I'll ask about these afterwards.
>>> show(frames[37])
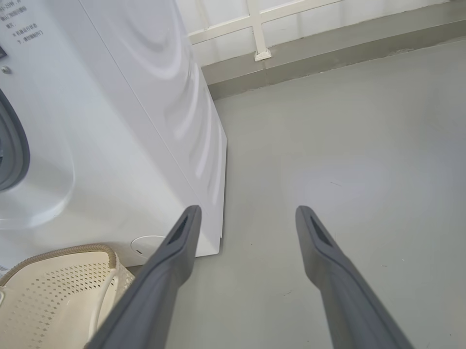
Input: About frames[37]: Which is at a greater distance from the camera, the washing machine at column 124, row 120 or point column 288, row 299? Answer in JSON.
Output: {"answer": "point column 288, row 299"}
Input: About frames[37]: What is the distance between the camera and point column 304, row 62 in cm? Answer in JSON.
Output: {"answer_cm": 86.1}
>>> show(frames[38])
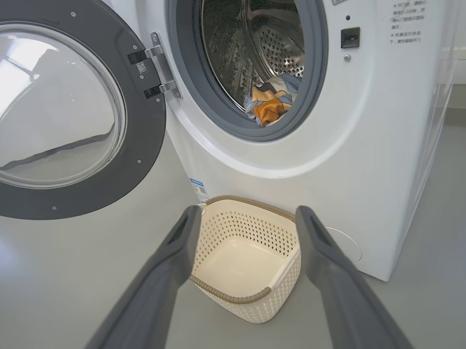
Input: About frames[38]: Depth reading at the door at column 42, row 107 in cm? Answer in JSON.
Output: {"answer_cm": 42.6}
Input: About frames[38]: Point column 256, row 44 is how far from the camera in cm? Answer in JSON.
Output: {"answer_cm": 62.9}
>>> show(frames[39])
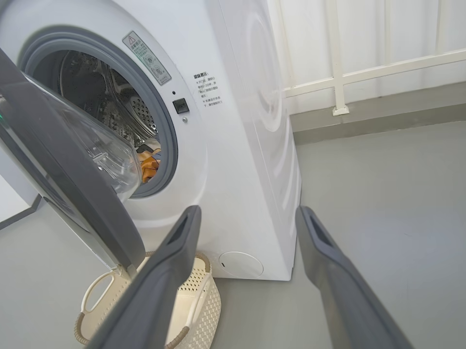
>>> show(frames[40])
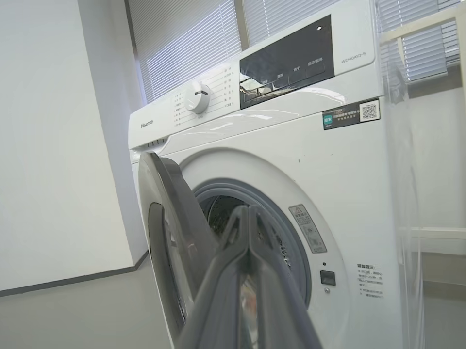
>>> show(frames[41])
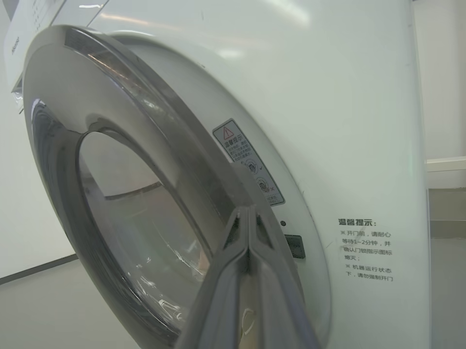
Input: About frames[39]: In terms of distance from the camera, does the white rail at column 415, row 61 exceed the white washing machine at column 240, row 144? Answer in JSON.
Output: {"answer": true}
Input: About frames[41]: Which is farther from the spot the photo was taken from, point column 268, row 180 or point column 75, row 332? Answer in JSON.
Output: {"answer": "point column 75, row 332"}
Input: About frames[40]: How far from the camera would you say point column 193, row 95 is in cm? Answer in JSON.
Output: {"answer_cm": 42.5}
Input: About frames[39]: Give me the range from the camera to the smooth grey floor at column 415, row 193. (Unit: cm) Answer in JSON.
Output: {"answer_cm": 60.9}
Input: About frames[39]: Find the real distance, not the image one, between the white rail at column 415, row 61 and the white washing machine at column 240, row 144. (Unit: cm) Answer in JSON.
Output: {"answer_cm": 93.3}
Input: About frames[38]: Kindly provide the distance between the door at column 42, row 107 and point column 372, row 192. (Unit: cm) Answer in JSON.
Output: {"answer_cm": 57.2}
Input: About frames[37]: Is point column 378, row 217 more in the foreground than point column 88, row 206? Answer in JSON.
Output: {"answer": false}
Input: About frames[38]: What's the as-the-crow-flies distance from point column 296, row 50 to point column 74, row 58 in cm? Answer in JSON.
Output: {"answer_cm": 48.6}
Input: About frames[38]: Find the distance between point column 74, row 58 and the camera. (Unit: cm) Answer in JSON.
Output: {"answer_cm": 42.4}
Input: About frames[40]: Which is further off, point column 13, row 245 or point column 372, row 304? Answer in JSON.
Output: {"answer": "point column 13, row 245"}
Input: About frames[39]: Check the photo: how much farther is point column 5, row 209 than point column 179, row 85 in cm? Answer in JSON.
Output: {"answer_cm": 101.4}
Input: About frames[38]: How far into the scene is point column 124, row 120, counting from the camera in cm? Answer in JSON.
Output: {"answer_cm": 50.0}
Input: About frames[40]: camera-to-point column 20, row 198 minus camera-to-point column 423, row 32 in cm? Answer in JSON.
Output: {"answer_cm": 60.7}
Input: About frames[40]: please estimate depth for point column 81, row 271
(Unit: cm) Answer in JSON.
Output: {"answer_cm": 154.7}
